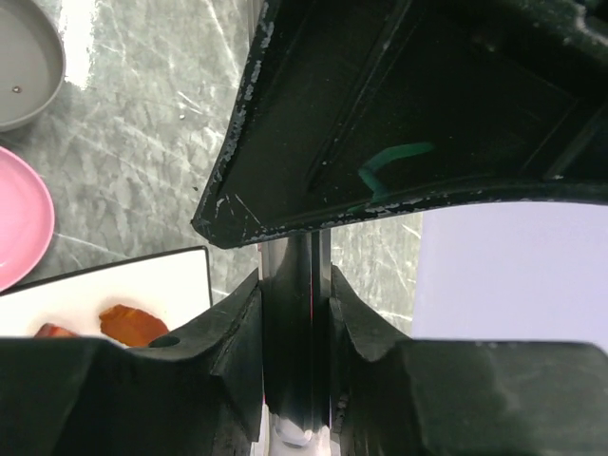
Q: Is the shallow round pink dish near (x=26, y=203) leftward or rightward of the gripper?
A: left
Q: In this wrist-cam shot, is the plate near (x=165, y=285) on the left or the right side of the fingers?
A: left
